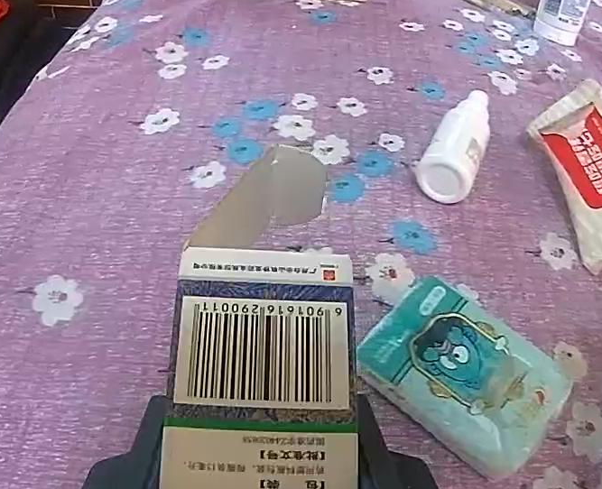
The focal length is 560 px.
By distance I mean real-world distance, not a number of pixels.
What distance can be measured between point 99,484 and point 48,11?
1.177 meters

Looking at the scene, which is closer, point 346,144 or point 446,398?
point 446,398

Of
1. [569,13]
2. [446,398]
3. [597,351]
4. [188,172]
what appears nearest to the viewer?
[446,398]

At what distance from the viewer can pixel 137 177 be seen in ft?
0.947

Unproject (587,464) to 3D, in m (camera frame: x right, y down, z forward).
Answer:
(0.120, 0.088, 0.194)

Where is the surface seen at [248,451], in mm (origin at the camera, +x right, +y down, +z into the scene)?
(-9, 36, 91)

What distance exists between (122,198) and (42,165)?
0.191 feet

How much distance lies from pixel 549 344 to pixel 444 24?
0.321m

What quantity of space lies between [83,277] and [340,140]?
6.56 inches

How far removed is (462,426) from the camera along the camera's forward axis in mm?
188

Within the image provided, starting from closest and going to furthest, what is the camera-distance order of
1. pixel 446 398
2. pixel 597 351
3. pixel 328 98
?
1. pixel 446 398
2. pixel 597 351
3. pixel 328 98

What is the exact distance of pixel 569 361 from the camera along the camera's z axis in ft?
0.751

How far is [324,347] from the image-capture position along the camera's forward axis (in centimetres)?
10.2

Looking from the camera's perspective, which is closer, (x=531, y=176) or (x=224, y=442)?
(x=224, y=442)

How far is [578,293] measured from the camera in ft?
0.840

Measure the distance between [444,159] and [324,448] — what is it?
210 mm

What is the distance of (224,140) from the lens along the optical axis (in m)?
0.314

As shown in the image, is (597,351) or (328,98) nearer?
(597,351)

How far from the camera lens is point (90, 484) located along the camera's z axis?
0.276ft

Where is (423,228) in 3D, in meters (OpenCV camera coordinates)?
(0.062, -0.008, 0.278)

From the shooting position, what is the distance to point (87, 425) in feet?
0.628

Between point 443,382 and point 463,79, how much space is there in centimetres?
25.9

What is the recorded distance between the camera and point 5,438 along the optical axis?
7.16 inches
